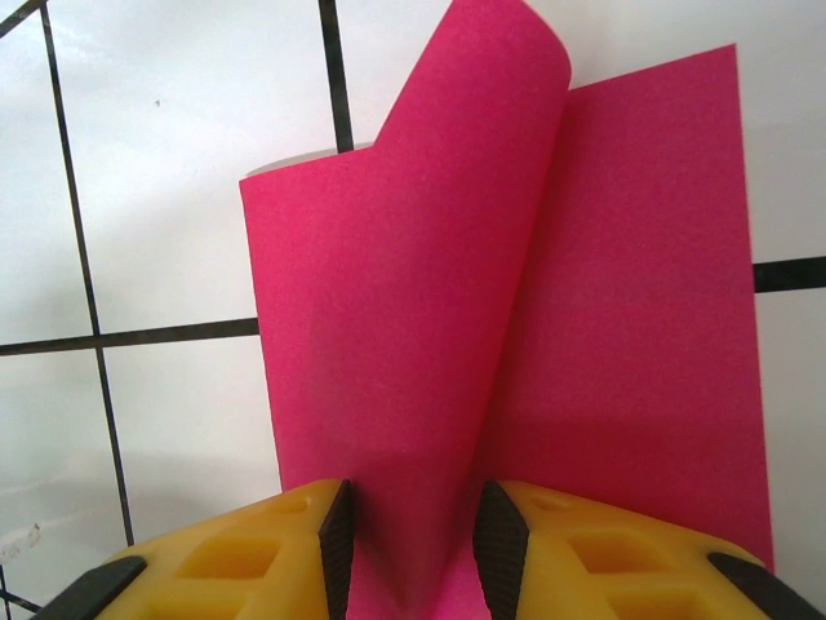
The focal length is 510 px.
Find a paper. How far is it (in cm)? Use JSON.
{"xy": [394, 251], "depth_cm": 8.6}
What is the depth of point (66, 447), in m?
0.169
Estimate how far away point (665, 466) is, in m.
0.076
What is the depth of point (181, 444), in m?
0.137
